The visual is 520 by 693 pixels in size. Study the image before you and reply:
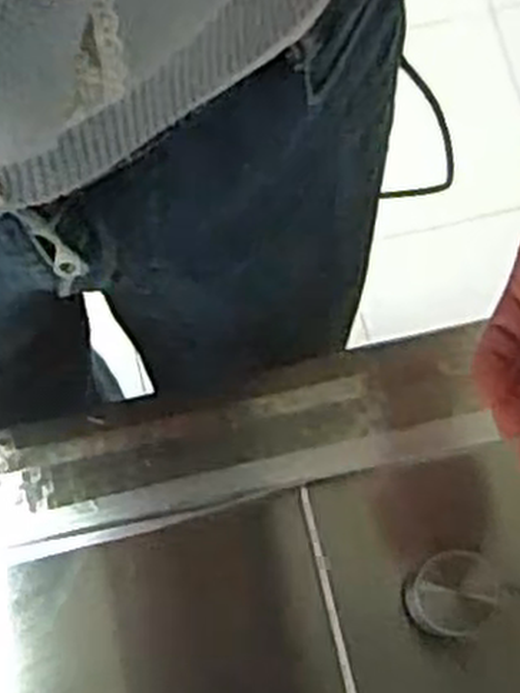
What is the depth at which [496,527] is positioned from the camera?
0.66 metres

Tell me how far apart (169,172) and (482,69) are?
1212 mm

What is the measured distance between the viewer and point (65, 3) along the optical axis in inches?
9.73

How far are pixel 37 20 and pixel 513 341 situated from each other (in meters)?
0.21

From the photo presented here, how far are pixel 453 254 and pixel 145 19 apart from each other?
1.26 meters

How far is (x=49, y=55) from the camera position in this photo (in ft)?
0.82

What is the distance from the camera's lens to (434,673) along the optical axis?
68.9 centimetres

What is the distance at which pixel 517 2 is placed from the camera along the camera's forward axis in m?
1.47

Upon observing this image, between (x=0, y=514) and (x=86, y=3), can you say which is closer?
(x=86, y=3)

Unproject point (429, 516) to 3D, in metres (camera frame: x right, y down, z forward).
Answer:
(0.119, 0.120, 0.709)

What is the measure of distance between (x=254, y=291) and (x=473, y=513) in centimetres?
25.2

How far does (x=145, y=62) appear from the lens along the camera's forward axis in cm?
26.7

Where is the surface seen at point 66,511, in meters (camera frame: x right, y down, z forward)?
(-0.096, 0.083, 0.498)

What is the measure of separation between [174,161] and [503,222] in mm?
1162

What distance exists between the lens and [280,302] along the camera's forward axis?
56.4 centimetres

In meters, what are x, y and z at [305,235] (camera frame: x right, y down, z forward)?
(0.023, -0.054, 0.525)

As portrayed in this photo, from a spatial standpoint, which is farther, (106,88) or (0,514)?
(0,514)

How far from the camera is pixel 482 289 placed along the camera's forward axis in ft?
4.75

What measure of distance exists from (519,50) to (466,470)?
3.118 ft

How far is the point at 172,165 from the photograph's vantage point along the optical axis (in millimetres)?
363
